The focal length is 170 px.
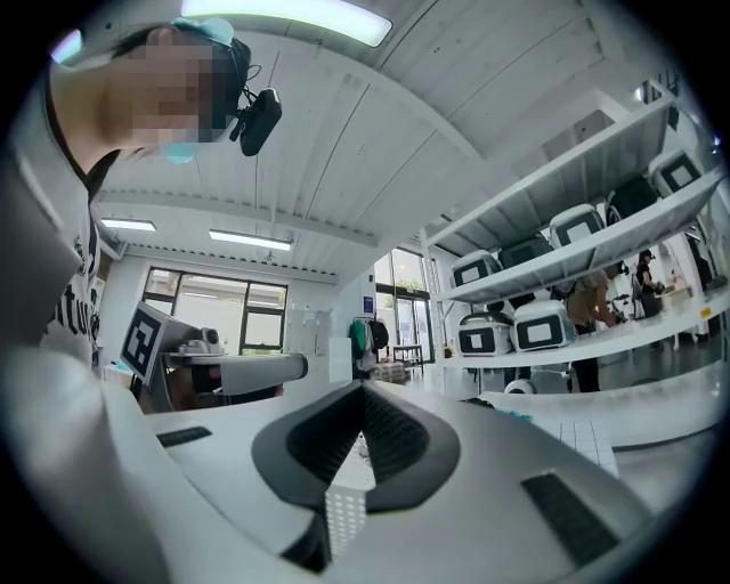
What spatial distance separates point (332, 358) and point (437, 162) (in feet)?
11.07

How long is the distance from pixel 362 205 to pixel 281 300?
8.772 feet

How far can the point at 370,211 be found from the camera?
2.17 meters

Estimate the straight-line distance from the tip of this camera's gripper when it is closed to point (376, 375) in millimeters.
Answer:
3241

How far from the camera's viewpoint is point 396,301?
4718 millimetres

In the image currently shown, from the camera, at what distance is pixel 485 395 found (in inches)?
40.46

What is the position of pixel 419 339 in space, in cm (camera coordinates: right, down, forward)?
(153.0, 137.3, 454.6)

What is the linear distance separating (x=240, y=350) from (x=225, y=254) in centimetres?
191.4

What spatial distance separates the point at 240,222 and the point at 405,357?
13.404 ft

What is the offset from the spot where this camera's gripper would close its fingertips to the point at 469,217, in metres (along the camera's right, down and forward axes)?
(0.653, -0.499, 0.806)

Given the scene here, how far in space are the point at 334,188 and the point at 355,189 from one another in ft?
0.77

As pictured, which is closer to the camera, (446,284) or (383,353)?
(383,353)

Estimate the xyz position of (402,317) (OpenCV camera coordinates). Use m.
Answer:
(1.056, 0.771, 4.671)

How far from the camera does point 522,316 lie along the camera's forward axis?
677 millimetres

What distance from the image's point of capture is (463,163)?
1.43 metres

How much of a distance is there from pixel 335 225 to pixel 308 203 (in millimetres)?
544

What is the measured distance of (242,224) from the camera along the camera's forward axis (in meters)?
2.13

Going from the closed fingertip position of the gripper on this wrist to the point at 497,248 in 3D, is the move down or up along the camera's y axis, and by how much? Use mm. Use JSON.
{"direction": "up", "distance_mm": 412}

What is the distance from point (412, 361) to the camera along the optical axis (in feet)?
12.38

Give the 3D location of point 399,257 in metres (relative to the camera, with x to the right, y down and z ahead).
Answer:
(1.134, -1.041, 5.331)

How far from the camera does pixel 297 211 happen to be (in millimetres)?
2057

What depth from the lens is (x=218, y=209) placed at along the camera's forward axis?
5.233ft

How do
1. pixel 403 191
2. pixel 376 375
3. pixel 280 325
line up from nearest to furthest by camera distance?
pixel 403 191, pixel 376 375, pixel 280 325

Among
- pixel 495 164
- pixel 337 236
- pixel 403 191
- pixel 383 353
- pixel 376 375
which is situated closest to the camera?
pixel 495 164

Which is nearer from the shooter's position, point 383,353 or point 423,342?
point 383,353

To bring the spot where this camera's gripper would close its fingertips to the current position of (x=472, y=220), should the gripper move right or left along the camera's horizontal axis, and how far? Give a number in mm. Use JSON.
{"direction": "right", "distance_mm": 670}

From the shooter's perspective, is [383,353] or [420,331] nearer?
[383,353]
